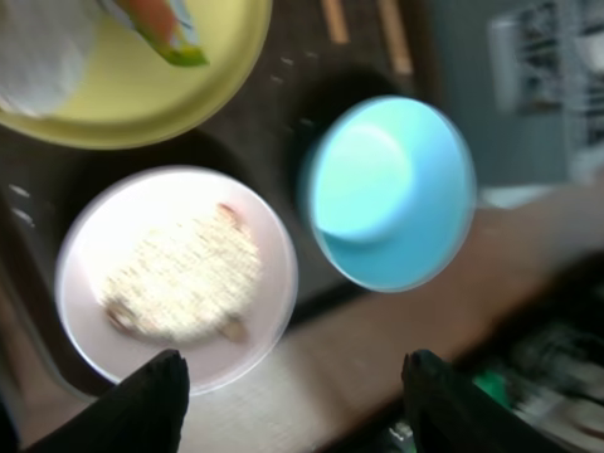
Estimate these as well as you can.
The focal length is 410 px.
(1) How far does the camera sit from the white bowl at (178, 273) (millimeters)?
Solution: 243 mm
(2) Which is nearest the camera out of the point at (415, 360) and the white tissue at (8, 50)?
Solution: the point at (415, 360)
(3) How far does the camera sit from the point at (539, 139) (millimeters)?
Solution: 269 mm
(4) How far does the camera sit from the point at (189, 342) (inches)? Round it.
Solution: 10 in
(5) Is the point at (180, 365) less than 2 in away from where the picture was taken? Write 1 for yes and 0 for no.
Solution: 0
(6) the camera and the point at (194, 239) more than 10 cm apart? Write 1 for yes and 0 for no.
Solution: 1
